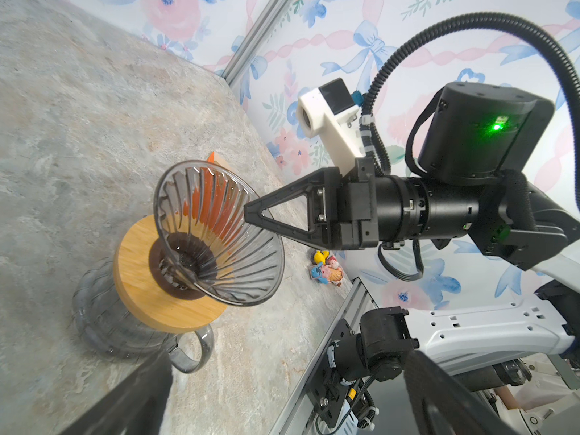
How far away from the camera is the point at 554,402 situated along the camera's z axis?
33.59 inches

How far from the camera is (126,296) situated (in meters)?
0.169

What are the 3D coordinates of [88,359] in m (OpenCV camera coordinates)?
(-0.181, 0.119, 0.217)

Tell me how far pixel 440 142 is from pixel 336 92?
0.325ft

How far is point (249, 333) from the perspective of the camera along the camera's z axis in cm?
35.2

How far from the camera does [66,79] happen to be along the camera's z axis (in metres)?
0.355

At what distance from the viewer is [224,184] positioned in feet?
0.701

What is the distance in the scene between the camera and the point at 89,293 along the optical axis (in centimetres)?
21.1

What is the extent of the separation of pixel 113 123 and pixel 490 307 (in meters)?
0.632

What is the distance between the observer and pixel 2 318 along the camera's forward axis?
0.194m

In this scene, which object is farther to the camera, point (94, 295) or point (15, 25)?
point (15, 25)

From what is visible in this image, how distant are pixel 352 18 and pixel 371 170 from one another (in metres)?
0.639

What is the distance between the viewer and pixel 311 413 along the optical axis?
36.1 centimetres

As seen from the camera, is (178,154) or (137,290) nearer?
(137,290)

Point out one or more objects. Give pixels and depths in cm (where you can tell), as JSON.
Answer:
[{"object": "glass carafe", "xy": [99, 320]}, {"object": "wooden collar", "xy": [145, 286], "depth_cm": 17.8}]

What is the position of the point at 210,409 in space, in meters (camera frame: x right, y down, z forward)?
(-0.088, 0.198, 0.264)

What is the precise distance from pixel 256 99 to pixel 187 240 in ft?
2.285

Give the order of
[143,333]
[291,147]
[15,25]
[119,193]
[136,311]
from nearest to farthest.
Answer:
[136,311]
[143,333]
[119,193]
[15,25]
[291,147]
